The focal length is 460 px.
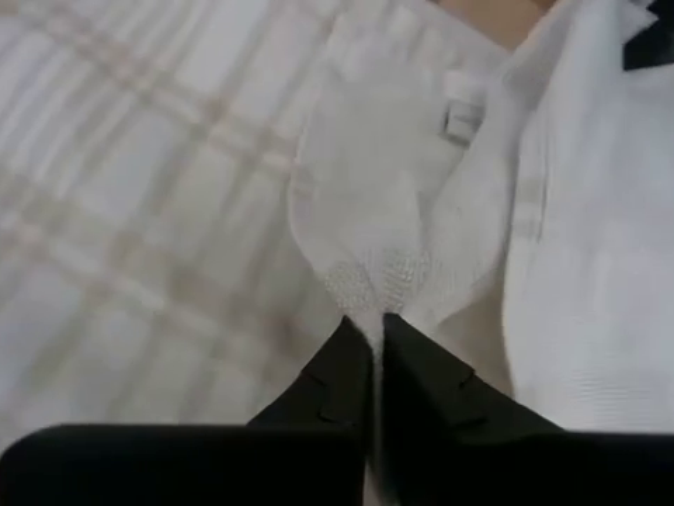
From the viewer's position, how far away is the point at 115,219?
15.5 centimetres

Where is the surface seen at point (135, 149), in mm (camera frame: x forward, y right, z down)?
(165, -75, -38)

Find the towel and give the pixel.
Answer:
(372, 287)

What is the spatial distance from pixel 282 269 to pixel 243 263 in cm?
1.5

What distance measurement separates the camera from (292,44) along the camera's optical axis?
205mm

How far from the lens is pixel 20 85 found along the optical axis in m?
0.156

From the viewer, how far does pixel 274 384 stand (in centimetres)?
16.0

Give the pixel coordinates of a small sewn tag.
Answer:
(465, 115)

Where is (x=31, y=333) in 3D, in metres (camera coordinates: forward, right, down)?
(0.137, -0.096, 0.025)

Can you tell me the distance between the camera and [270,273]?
6.73 inches

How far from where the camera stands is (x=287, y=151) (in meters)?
0.189

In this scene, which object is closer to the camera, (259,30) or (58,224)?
(58,224)

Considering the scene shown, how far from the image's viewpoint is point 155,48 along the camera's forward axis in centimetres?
18.0

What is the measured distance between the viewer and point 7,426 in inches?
5.02

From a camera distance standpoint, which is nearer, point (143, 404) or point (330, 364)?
point (330, 364)

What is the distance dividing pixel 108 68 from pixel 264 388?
135mm

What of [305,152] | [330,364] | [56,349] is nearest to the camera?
[330,364]

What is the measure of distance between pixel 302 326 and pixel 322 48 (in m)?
0.128

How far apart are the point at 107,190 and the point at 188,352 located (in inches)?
2.53
